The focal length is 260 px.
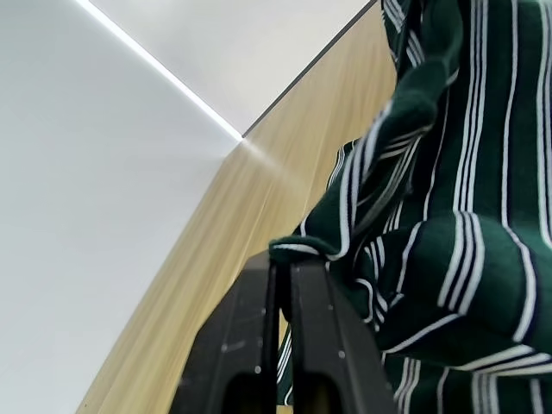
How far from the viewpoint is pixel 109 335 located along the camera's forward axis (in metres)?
0.626

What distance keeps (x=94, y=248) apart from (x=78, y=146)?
10.16 inches

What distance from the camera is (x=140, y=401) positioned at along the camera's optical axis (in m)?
0.378

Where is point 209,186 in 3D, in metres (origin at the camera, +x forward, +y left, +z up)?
(0.865, 0.229, 0.127)

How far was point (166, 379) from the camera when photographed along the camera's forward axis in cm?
36.0

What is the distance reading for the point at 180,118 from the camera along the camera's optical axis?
837 millimetres

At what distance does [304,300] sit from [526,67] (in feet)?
0.696

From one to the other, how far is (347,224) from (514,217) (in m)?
0.116

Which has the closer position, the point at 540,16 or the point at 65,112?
the point at 540,16

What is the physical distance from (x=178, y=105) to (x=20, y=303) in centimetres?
65.9

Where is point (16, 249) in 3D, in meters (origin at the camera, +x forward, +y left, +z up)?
(0.541, 0.547, -0.051)

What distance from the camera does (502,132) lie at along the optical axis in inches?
6.46

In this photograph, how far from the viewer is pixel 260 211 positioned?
43.6cm

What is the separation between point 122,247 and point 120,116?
0.360 metres

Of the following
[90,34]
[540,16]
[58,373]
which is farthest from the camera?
[90,34]

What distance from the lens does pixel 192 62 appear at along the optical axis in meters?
0.802

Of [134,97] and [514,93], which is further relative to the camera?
[134,97]

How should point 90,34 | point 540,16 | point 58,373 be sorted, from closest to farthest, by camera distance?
point 540,16 → point 58,373 → point 90,34

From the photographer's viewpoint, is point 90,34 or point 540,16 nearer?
point 540,16

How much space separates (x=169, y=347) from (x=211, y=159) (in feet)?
2.084

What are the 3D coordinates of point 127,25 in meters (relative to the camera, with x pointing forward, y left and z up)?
(0.749, 0.434, 0.576)

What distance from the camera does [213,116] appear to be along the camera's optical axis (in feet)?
3.007

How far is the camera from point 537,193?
144 millimetres
